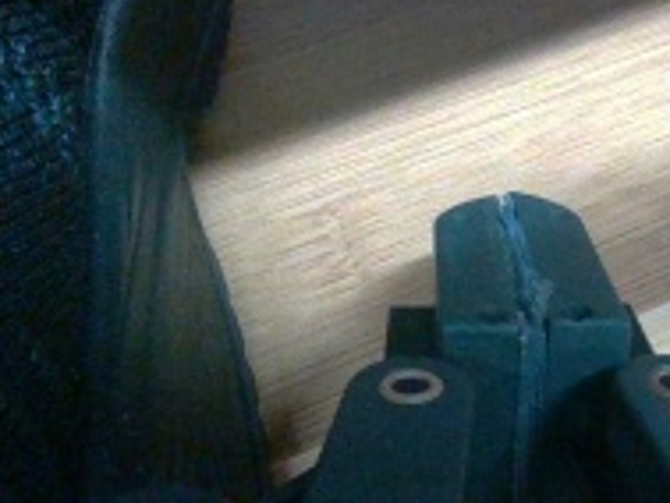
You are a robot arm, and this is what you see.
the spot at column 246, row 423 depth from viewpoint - 10 cm
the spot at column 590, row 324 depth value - 7 cm
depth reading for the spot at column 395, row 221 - 13 cm
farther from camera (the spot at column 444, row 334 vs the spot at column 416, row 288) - The spot at column 416, row 288
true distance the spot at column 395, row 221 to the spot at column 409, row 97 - 3 cm
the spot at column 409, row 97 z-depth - 14 cm
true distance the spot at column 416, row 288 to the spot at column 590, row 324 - 5 cm
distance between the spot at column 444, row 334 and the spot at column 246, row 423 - 3 cm
